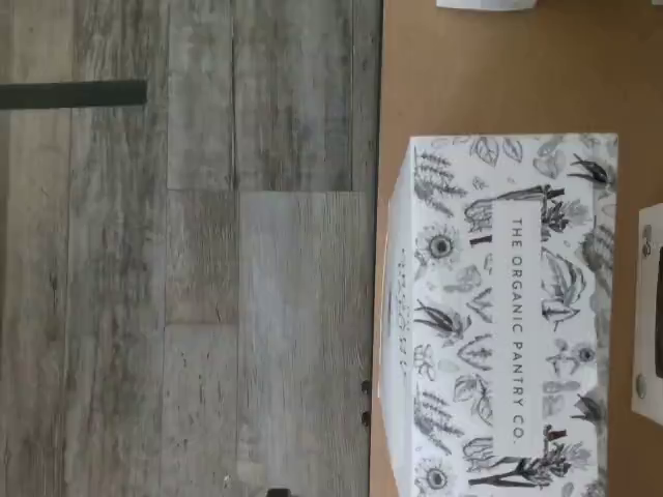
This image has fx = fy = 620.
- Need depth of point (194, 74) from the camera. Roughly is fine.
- roughly 46 cm
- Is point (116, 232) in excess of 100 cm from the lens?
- no
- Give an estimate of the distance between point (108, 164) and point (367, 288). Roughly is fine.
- roughly 21 cm
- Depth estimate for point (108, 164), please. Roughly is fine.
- roughly 46 cm
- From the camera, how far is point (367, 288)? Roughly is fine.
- roughly 45 cm
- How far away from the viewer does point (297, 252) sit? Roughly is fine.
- roughly 45 cm
